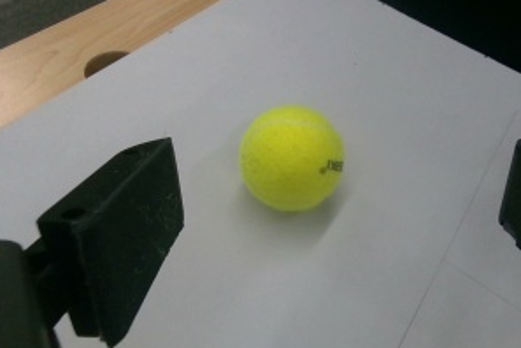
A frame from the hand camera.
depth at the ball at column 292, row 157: 0.214 m
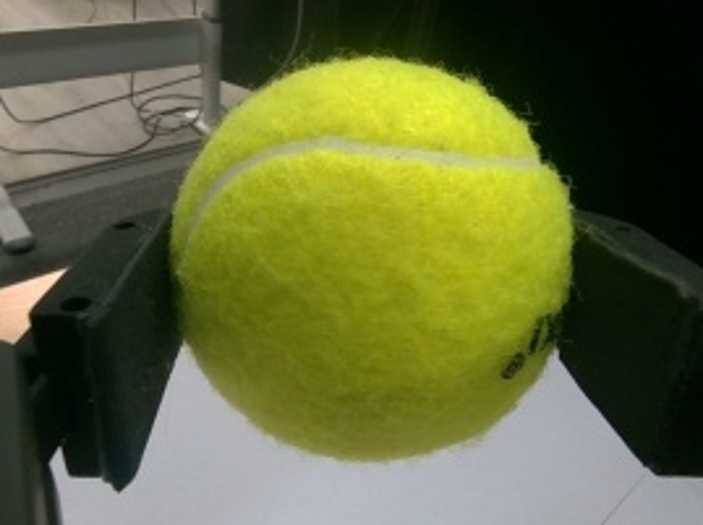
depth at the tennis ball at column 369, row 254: 0.081 m
